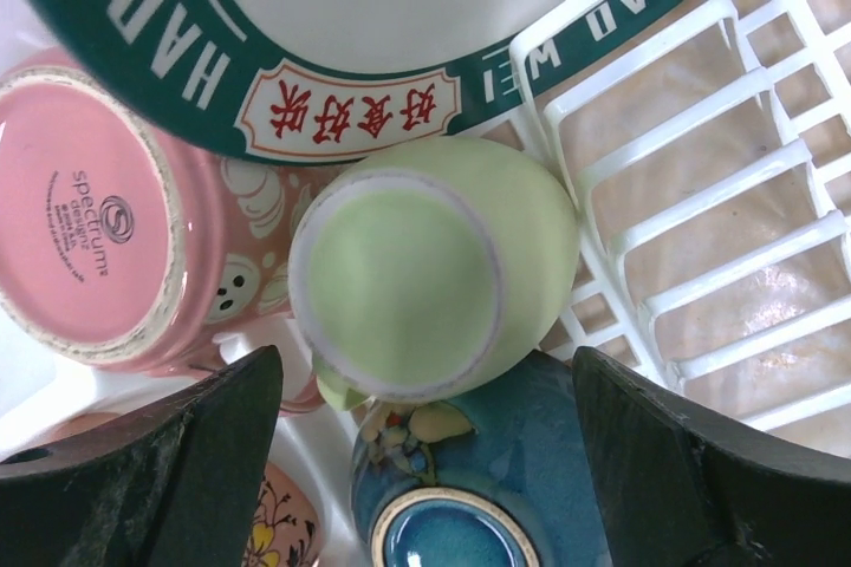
Scanning the photo from its right edge to its left, does the centre come before or after the plate seen at (288, 82)?
Answer: Before
Mirror this picture across its horizontal midline: is the plate seen at (288, 82) now right or left of centre?
Answer: Left
